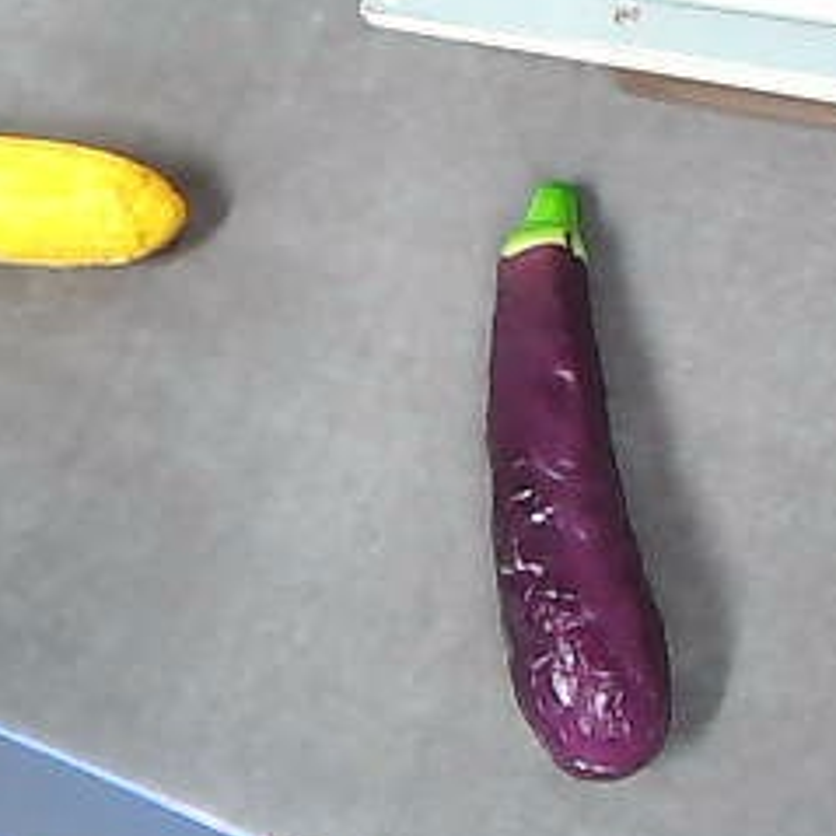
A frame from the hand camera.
For the corn to end up at the eggplant, does it shift right or left?
right
From this view, does the eggplant appear wider than 6.9 cm?
no
In the image, is the corn up or down from the eggplant?
up
